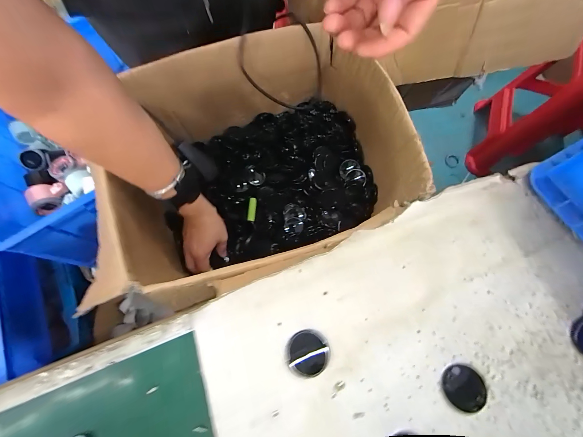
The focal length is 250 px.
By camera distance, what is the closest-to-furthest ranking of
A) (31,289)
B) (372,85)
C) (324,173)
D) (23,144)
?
(372,85)
(324,173)
(31,289)
(23,144)

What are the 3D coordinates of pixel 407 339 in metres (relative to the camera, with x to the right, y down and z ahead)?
(0.109, 0.114, 0.238)

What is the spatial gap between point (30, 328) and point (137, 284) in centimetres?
54.9

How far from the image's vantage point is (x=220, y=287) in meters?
0.256

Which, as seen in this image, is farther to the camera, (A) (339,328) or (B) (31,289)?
(B) (31,289)

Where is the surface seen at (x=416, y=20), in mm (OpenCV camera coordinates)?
(86, -137, 174)

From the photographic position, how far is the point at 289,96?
0.480 metres

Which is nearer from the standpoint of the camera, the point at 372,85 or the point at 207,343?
the point at 207,343

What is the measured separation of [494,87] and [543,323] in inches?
48.91

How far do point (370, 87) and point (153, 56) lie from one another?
338 millimetres

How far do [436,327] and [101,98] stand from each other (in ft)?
1.233

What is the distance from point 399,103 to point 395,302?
250mm

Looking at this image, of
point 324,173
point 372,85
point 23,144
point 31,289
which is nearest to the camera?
point 372,85

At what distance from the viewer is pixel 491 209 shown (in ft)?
0.906

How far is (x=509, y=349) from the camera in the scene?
9.30 inches

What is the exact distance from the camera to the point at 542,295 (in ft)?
0.821

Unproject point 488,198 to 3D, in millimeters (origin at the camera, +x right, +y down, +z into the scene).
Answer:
(220, -23, 281)

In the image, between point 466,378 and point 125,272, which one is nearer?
point 466,378

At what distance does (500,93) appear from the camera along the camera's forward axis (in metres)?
1.012

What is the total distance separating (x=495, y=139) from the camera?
1007 mm

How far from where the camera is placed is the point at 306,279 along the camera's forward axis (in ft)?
0.816

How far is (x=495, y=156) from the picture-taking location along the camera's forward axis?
1004mm

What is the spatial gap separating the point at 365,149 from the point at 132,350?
450 millimetres
